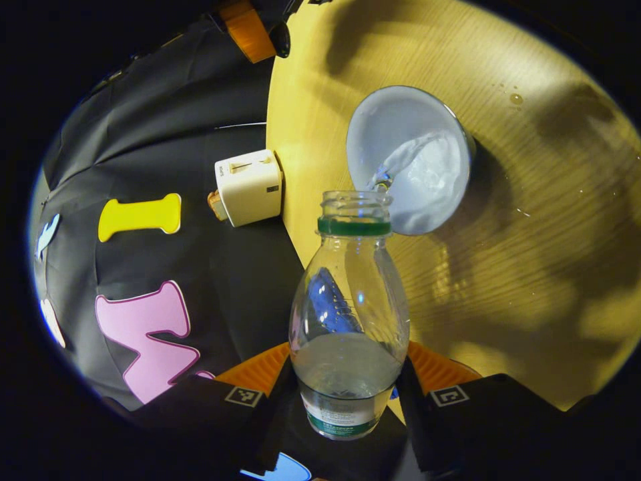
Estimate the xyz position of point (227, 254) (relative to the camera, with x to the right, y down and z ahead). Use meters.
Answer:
(-0.241, 0.038, 0.512)

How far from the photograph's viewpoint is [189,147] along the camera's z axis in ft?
1.510

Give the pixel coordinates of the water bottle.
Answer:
[348,314]

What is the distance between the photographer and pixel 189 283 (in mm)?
444

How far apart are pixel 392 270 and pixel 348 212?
3.4cm

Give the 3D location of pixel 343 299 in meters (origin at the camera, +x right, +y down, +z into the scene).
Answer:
(0.009, 0.026, 0.079)

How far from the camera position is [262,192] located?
498 mm

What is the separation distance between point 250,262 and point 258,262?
23mm

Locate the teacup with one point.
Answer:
[412, 159]

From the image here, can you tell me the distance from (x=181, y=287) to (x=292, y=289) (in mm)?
285

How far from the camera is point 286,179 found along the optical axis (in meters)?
0.478

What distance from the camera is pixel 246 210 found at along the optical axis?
0.518m

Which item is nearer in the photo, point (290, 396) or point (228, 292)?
point (290, 396)

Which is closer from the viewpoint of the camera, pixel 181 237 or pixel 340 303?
pixel 340 303

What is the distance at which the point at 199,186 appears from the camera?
48.3 centimetres

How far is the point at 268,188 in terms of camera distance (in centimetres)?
49.9

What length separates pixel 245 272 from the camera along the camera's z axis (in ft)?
1.666

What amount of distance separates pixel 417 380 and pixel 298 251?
0.522 meters

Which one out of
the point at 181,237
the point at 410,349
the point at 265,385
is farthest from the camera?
the point at 181,237
